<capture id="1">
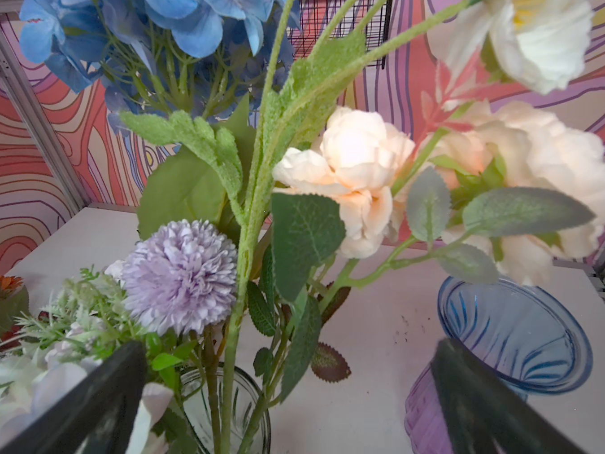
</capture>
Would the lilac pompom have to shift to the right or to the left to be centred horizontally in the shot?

right

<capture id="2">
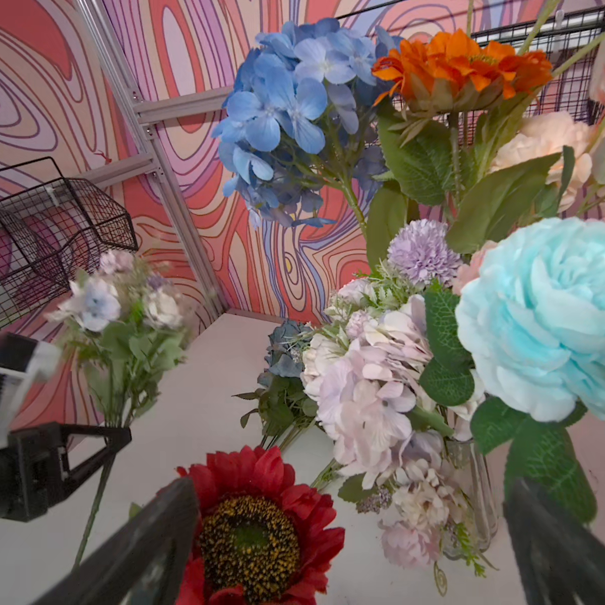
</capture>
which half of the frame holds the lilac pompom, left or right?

right

